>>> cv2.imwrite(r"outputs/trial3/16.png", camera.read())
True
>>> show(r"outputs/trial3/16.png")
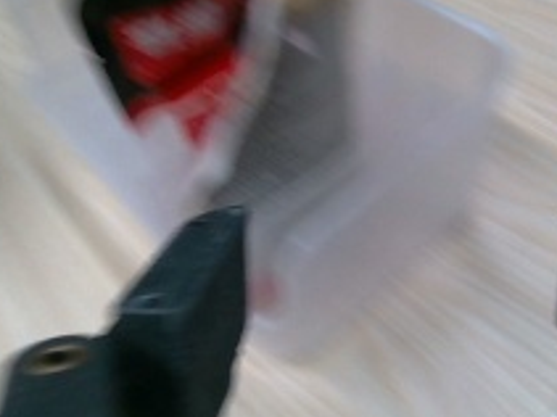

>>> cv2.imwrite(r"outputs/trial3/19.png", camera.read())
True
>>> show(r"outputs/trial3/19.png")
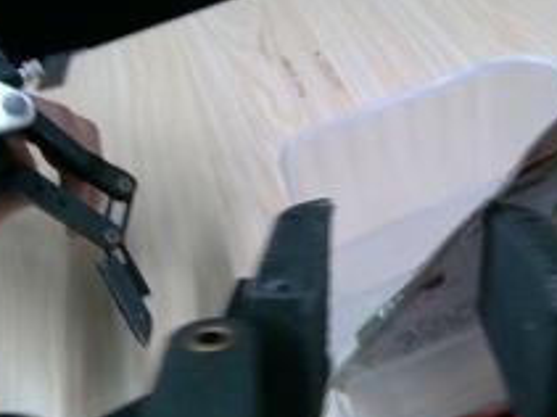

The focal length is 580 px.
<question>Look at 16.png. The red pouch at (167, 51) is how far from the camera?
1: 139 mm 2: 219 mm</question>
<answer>2</answer>
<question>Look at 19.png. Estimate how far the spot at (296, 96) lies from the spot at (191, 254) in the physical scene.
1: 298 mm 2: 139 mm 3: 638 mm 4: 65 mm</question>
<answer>2</answer>
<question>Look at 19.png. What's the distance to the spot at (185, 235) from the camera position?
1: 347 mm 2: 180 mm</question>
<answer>1</answer>
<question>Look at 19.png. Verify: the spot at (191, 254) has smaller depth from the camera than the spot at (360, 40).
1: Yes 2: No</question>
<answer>1</answer>
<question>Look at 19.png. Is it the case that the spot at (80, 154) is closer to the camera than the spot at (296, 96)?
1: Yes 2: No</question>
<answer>1</answer>
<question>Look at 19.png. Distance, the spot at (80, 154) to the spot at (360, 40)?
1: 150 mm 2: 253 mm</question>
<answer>2</answer>
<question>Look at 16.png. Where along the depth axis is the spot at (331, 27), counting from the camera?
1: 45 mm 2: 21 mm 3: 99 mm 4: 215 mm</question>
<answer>4</answer>
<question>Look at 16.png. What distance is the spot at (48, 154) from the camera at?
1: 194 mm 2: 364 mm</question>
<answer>2</answer>
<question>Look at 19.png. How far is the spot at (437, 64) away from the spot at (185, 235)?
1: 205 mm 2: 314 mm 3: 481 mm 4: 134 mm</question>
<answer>1</answer>
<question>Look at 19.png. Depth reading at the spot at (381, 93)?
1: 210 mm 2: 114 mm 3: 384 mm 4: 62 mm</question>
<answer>3</answer>
